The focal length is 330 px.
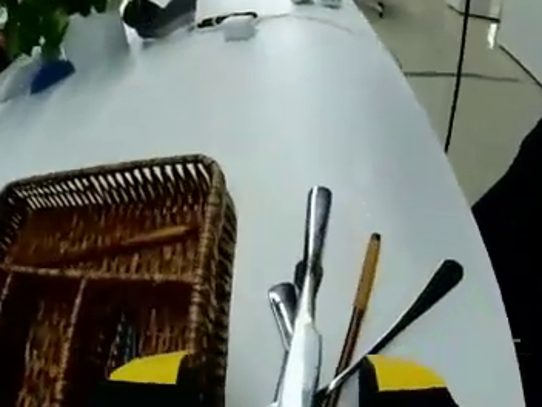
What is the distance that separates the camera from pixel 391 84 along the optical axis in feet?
1.19

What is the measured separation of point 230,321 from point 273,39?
44.7 cm

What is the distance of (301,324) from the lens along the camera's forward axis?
0.638 feet

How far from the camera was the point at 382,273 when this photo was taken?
21.3cm

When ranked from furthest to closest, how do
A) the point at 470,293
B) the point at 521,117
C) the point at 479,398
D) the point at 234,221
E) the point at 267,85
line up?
the point at 521,117, the point at 267,85, the point at 234,221, the point at 470,293, the point at 479,398

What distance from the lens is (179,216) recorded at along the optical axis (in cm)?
26.0

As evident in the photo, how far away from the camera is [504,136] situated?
4.168 ft

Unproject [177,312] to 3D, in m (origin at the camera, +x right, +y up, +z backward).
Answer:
(-0.062, -0.072, -0.202)

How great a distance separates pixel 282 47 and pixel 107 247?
0.38m

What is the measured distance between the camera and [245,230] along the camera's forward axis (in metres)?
0.25

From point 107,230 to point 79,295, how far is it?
9.6 centimetres

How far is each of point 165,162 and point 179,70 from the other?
28.4 cm

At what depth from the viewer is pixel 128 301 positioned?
0.649ft

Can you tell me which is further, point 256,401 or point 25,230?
point 25,230

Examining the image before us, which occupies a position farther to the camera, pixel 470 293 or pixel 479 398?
pixel 470 293

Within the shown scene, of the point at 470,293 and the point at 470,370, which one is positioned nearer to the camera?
the point at 470,370

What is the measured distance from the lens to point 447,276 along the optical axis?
0.20 m

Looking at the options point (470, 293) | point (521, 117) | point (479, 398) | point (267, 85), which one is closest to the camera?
point (479, 398)

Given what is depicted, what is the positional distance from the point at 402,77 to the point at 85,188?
38.4 centimetres

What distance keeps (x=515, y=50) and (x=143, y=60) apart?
250.6 centimetres

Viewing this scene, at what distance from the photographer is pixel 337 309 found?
202 mm

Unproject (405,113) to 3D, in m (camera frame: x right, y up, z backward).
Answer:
(0.146, 0.098, -0.322)

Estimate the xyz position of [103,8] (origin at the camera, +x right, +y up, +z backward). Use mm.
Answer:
(-311, 356, -460)
